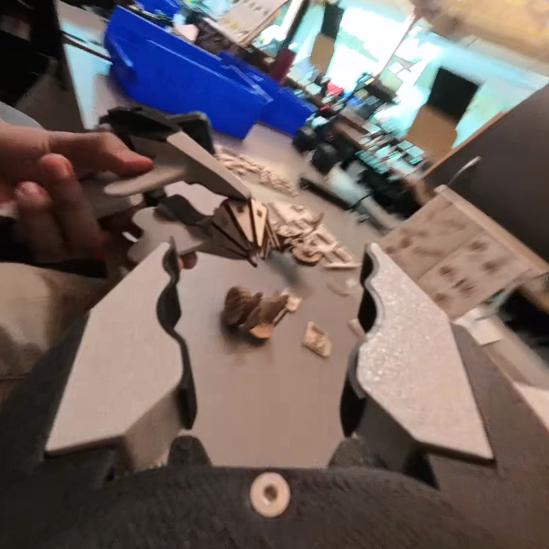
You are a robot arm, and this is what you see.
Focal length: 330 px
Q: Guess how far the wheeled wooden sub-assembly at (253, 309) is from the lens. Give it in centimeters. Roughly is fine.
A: about 28 cm
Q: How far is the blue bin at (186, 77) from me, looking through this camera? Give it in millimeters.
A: about 590 mm
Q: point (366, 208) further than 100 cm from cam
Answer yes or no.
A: no
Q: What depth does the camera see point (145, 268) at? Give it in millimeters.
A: about 109 mm
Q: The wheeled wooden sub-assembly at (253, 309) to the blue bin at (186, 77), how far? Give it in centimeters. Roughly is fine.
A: about 52 cm
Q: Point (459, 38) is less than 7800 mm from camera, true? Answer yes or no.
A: yes
